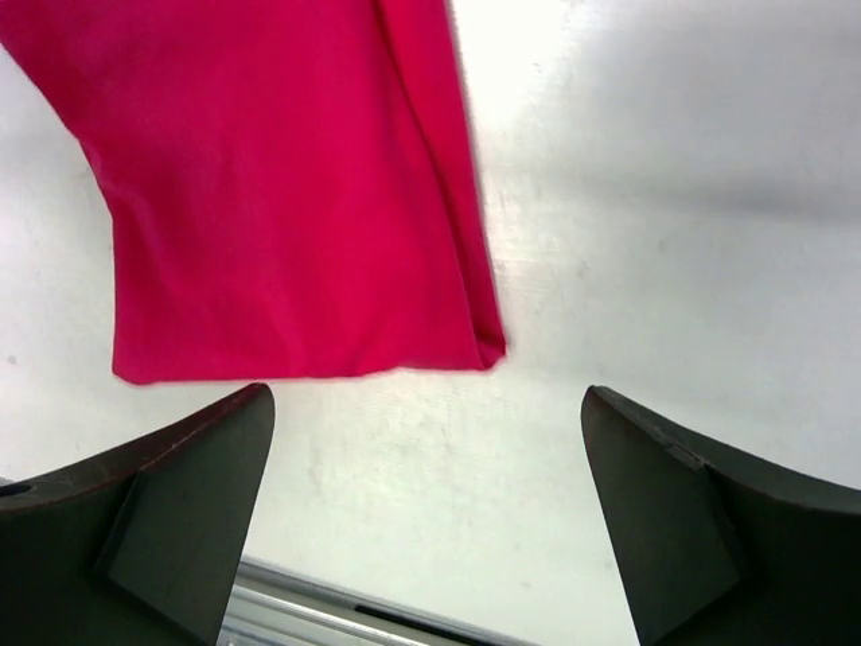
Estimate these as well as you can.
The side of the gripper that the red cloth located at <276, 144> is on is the left.
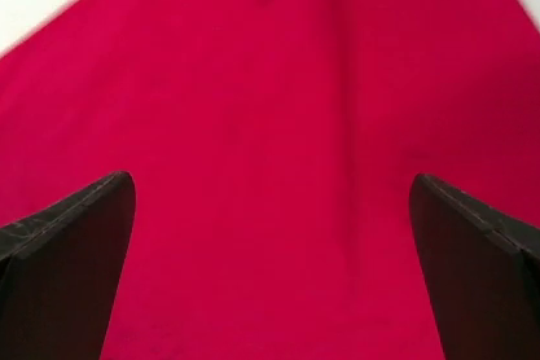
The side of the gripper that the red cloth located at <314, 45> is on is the right.
